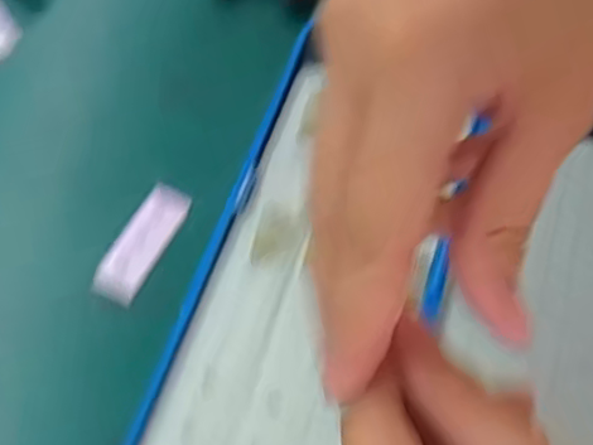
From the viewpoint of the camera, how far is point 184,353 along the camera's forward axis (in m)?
0.283

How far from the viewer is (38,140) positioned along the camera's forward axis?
480 mm

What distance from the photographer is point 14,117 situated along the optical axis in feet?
1.526

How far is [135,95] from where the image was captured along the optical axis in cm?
49.4

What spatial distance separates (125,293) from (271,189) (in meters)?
0.076

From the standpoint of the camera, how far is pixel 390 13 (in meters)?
0.153

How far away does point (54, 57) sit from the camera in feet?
1.493

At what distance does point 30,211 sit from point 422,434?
38.0 cm

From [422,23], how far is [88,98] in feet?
1.219

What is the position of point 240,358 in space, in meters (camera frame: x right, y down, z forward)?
(-0.021, 0.051, 0.284)

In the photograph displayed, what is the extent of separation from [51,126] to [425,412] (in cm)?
36.6

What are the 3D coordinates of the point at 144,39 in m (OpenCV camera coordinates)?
(-0.097, -0.117, 0.474)

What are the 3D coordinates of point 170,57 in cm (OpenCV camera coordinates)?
(-8.3, -10.9, 48.9)

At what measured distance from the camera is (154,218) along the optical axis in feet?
1.038

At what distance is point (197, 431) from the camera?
10.63 inches

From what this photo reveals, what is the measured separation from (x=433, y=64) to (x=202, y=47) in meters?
0.363

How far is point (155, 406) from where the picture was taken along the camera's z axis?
27.4 centimetres

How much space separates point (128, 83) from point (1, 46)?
12.7 cm
